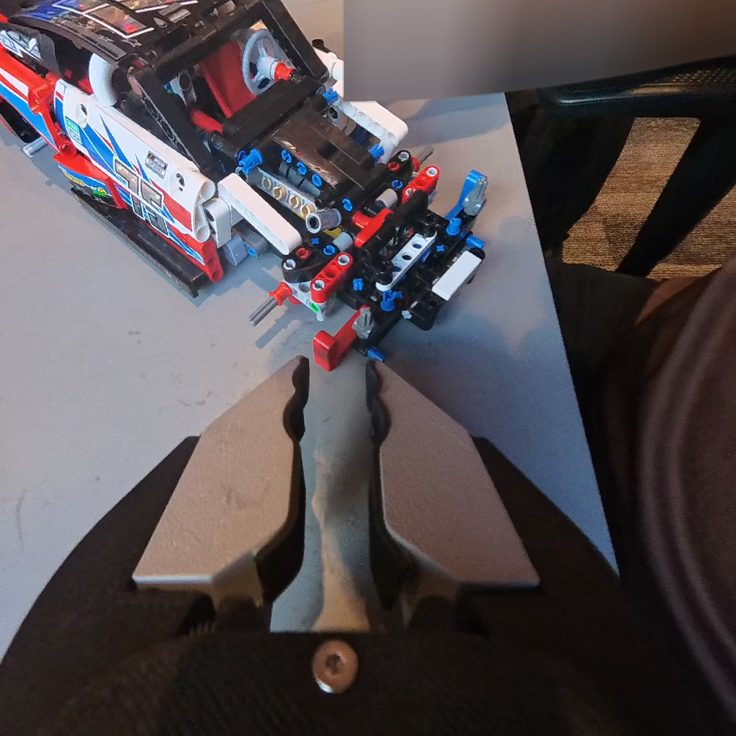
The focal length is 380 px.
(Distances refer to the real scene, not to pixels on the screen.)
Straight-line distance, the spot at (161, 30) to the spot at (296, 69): 5 cm.
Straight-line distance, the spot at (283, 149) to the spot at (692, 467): 24 cm.
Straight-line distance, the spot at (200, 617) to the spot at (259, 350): 13 cm.
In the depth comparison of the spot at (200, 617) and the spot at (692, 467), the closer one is the spot at (200, 617).
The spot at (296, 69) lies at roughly 18 cm from the camera.
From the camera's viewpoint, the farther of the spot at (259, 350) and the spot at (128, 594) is the spot at (259, 350).
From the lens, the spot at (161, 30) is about 15 cm away.
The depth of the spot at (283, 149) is 16 cm.
